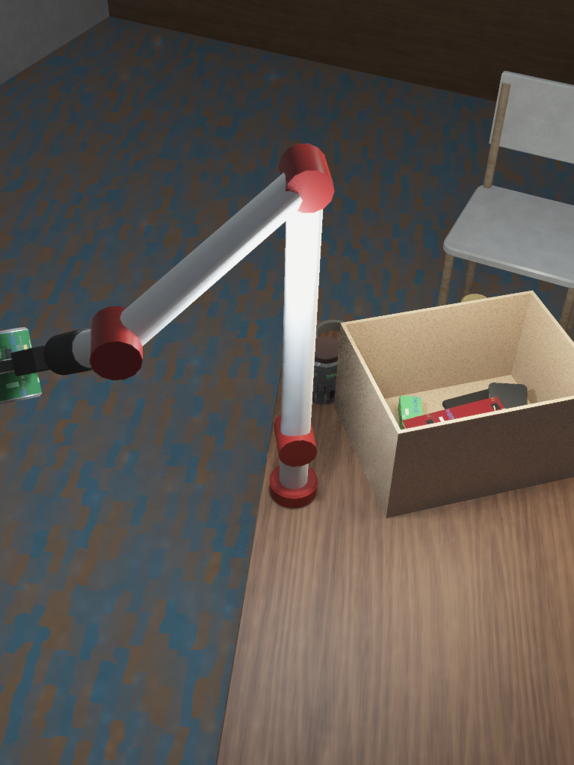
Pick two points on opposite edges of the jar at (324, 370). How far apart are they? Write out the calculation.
True size ≈ 14.0 cm
Edge pixels: (322, 404), (327, 336)
Apparent size = √((327 − 322)² + (404 − 336)²) = 68 px
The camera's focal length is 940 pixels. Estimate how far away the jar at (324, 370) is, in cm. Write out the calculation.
Distance from the camera = focal length × true size ÷ apparent size = 940 × 14.0 ÷ 68 = 193.5 cm
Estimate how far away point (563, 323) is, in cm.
285.7
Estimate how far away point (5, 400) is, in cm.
144.0
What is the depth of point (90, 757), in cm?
214.6
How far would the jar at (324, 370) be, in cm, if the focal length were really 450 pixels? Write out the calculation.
Distance from the camera = focal length × true size ÷ apparent size = 450 × 14.0 ÷ 68 = 92.6 cm
